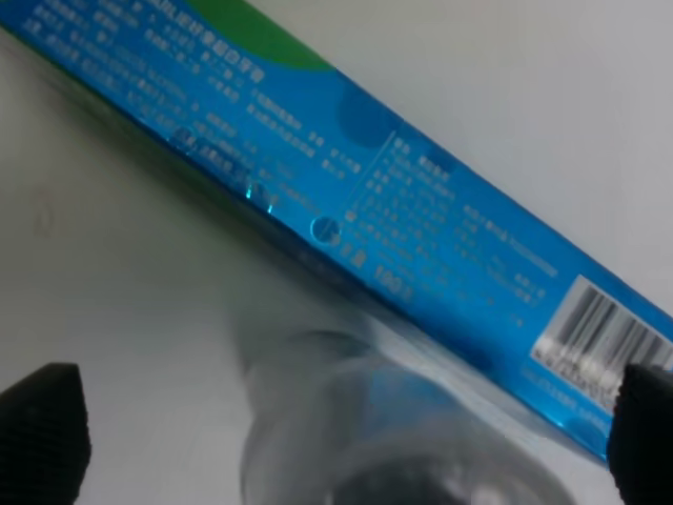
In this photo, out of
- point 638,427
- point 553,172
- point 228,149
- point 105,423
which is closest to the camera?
point 638,427

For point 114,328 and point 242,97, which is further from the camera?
point 114,328

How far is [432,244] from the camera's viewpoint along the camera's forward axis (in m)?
0.154

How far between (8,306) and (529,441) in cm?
17.6

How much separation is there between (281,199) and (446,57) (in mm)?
120

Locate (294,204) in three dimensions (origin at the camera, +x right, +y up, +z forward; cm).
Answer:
(-1.0, 1.1, 15.0)

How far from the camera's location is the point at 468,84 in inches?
9.42

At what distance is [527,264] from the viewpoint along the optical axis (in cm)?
15.7

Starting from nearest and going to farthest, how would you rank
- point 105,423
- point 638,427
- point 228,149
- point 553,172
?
point 638,427
point 228,149
point 105,423
point 553,172

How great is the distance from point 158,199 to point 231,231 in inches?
1.05

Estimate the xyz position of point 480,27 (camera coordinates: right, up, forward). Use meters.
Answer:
(0.053, 0.085, 0.244)

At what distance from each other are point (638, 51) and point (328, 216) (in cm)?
17.3

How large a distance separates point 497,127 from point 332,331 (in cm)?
9.8

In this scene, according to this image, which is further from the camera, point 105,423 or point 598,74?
point 598,74

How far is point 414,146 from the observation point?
0.511 ft

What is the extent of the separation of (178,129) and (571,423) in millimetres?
115

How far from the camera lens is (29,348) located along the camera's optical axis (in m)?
0.205

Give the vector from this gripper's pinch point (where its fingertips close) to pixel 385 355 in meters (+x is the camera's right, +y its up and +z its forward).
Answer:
(0.013, -0.005, 0.097)

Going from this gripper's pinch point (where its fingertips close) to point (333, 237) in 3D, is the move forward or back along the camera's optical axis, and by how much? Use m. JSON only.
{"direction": "forward", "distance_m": 0.031}

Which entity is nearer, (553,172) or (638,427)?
(638,427)

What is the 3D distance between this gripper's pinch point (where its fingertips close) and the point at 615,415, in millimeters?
50

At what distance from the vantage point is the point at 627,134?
0.809ft

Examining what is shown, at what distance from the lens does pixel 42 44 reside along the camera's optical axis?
0.482ft

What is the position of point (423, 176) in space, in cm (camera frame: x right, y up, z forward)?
(2.0, 1.9, 15.5)

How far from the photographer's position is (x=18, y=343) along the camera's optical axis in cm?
20.5

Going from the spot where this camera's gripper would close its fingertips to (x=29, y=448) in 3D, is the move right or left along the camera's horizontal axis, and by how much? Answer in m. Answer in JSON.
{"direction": "left", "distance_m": 0.049}

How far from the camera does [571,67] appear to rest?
24.8 cm
